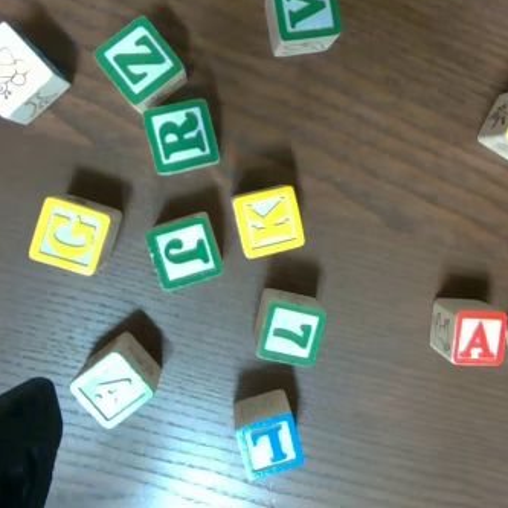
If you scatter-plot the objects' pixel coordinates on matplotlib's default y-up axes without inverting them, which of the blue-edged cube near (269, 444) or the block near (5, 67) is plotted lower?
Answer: the block
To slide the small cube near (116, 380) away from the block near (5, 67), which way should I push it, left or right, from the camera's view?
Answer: right
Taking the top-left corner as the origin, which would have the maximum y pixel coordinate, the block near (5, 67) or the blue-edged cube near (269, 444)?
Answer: the blue-edged cube
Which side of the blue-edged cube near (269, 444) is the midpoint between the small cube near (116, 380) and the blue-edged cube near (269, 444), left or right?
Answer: left
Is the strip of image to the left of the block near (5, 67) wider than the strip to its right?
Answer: no
